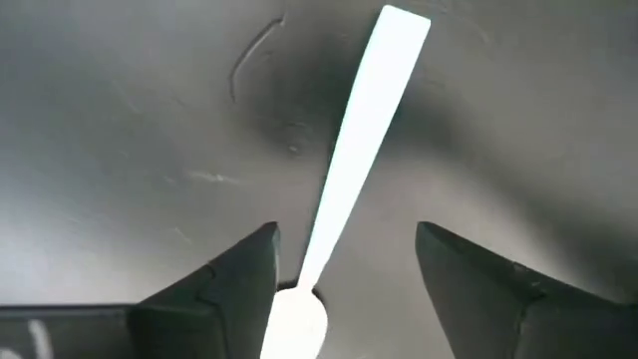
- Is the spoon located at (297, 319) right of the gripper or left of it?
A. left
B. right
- A.
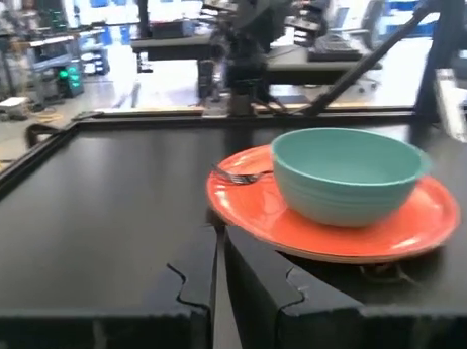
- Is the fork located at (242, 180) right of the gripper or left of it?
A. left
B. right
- B.
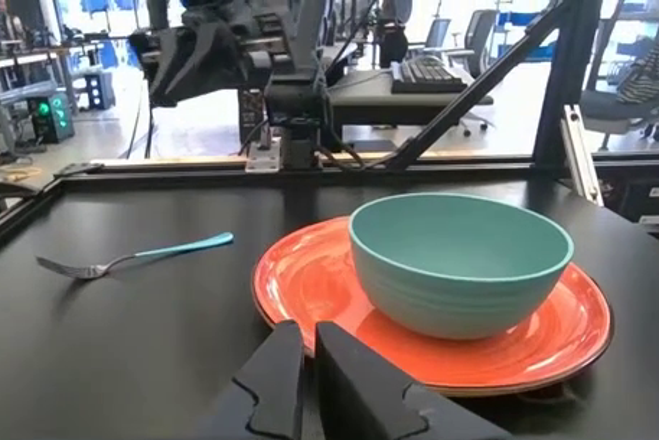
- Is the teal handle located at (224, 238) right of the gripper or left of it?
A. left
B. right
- A.
